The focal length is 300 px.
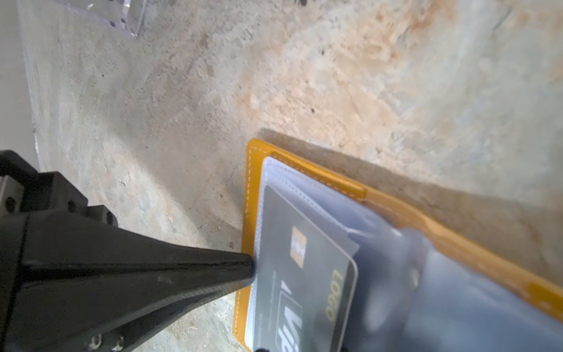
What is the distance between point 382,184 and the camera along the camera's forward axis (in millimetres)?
91

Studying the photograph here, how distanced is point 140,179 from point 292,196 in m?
0.162

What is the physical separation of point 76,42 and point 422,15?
0.305 meters

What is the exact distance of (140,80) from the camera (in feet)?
0.659

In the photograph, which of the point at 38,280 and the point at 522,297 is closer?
the point at 522,297

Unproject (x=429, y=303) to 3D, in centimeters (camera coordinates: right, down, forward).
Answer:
(4.0, 3.3, 7.7)

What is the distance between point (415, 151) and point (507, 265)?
0.115ft

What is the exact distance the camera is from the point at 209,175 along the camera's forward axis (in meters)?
0.160

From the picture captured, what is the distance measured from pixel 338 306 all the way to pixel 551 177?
0.060 metres

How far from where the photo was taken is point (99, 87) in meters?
0.257

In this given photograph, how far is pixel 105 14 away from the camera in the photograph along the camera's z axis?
0.192 m

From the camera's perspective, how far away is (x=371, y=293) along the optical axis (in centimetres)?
8.5

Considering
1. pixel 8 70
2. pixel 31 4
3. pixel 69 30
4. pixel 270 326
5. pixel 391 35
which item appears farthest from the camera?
pixel 8 70

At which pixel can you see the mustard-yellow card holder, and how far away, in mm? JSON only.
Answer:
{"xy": [549, 296], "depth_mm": 60}

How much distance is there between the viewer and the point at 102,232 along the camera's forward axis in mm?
110

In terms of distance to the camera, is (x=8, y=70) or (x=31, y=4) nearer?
(x=31, y=4)

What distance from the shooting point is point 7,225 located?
0.341ft

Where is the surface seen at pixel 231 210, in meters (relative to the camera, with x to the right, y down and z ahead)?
(-0.025, 0.017, 0.150)
